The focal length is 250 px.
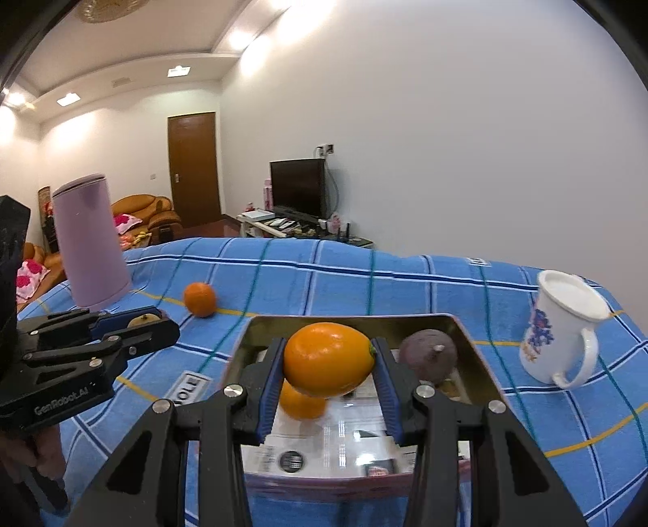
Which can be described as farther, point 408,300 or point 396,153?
point 396,153

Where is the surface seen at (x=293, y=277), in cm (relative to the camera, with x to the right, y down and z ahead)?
(-4.4, -0.2, 33.1)

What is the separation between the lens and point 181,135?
327.3cm

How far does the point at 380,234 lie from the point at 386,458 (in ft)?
4.94

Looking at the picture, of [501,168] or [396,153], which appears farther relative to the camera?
[396,153]

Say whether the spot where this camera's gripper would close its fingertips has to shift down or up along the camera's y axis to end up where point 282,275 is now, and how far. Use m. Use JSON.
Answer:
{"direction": "up", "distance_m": 0.042}

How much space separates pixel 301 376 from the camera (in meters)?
0.10

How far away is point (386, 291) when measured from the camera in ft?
0.99

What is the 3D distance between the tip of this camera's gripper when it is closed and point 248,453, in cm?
11.0

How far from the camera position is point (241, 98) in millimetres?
2669

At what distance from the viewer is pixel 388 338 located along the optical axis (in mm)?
239

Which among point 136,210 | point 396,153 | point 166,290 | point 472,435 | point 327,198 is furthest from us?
point 136,210

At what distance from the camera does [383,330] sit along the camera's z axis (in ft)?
0.77

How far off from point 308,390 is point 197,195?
4.71 meters

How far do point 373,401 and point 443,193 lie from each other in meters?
1.22

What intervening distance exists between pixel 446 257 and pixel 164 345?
0.34 m

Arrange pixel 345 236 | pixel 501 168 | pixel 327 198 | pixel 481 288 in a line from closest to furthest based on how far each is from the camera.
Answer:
pixel 481 288 → pixel 501 168 → pixel 345 236 → pixel 327 198

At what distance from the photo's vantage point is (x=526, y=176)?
74.3 centimetres

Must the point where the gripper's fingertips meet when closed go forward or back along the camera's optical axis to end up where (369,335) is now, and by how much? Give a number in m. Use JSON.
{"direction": "forward", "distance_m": 0.107}

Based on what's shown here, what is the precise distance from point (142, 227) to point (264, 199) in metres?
1.89

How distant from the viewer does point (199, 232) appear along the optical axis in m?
3.69

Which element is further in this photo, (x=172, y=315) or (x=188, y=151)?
(x=188, y=151)

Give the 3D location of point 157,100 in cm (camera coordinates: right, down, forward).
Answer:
(-293.5, -309.1, 270.4)

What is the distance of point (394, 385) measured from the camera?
83 mm

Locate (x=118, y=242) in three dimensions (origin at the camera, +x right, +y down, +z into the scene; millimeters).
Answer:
(-391, -68, 343)

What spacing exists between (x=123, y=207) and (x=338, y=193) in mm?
3301

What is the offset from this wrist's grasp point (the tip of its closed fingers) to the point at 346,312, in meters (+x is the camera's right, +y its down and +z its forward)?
(0.022, 0.004, 0.172)
